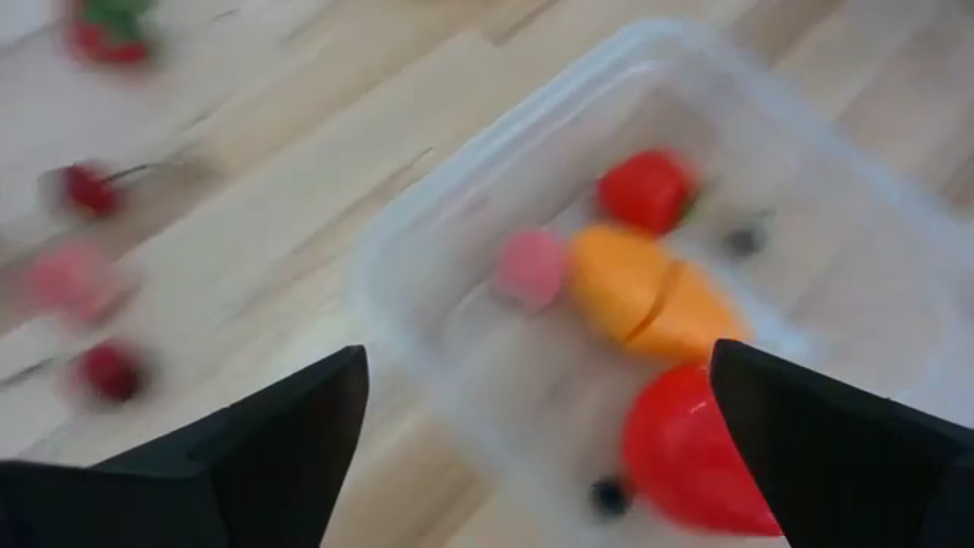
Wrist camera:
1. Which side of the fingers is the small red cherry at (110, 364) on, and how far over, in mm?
It comes to 148mm left.
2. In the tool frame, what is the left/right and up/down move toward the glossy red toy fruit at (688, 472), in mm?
Move 51mm right and 53mm down.
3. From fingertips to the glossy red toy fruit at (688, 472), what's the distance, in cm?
Roughly 7.9cm.
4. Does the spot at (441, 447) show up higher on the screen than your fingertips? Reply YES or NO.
NO.
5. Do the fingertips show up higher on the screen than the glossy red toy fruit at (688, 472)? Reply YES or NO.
YES.
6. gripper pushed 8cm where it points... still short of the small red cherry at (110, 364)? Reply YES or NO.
NO
